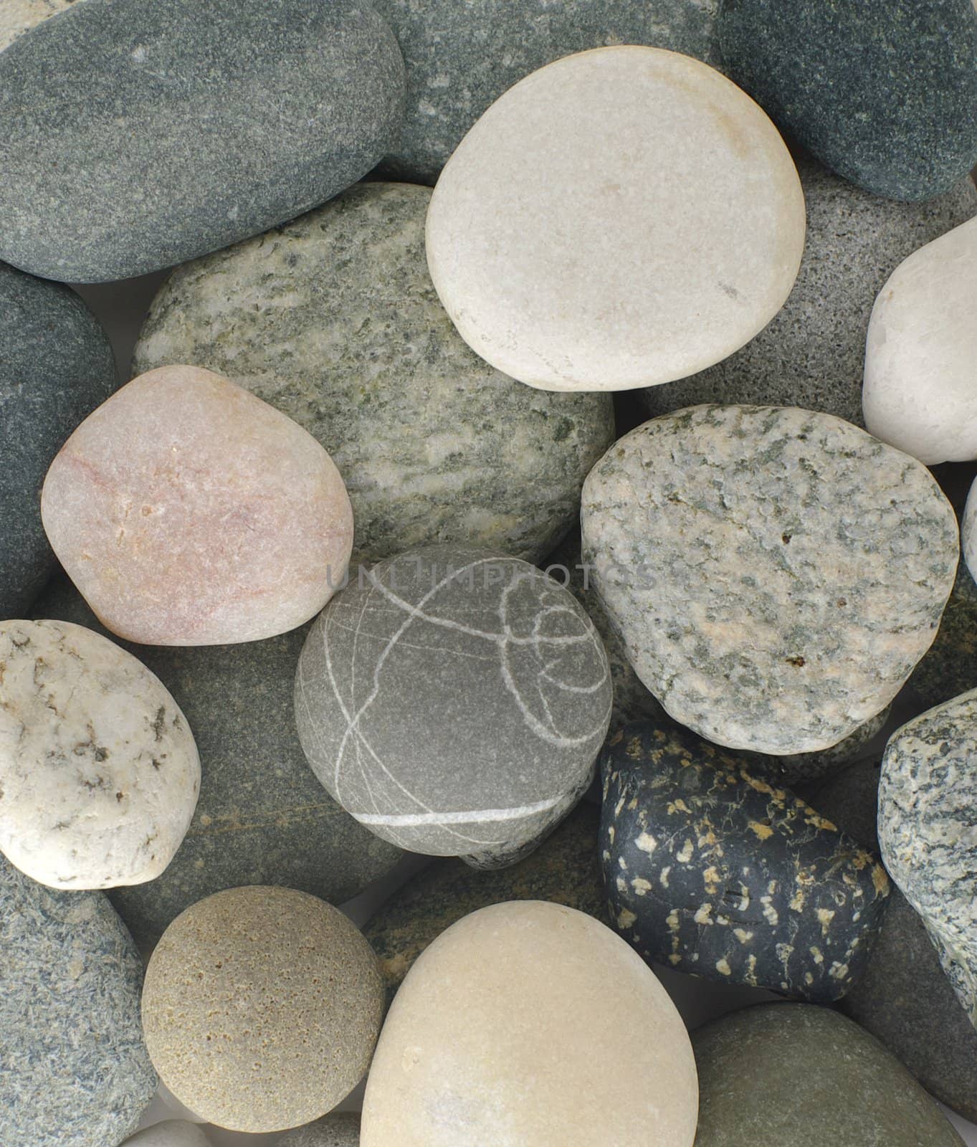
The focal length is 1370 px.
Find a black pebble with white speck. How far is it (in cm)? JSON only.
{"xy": [730, 871], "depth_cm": 17.9}
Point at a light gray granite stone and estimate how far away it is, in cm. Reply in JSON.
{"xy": [384, 380], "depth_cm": 18.2}
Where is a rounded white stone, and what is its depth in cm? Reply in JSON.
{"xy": [616, 223], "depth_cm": 16.5}
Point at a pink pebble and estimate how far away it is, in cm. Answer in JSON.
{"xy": [197, 513], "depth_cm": 16.6}
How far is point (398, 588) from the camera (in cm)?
17.4
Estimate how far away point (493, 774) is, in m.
0.168
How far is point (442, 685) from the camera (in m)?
0.168
